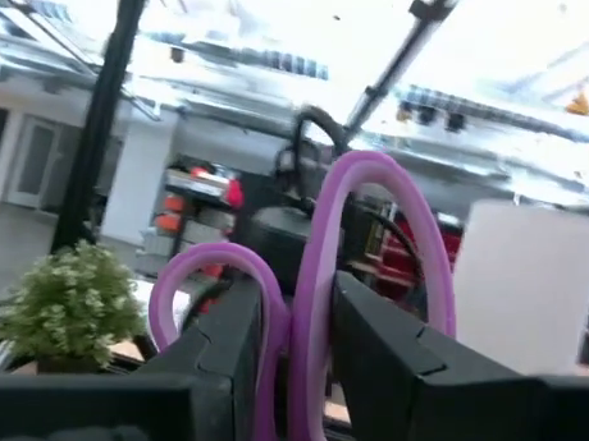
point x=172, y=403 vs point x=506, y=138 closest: point x=172, y=403
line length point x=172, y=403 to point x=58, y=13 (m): 5.06
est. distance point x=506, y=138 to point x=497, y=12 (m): 1.73
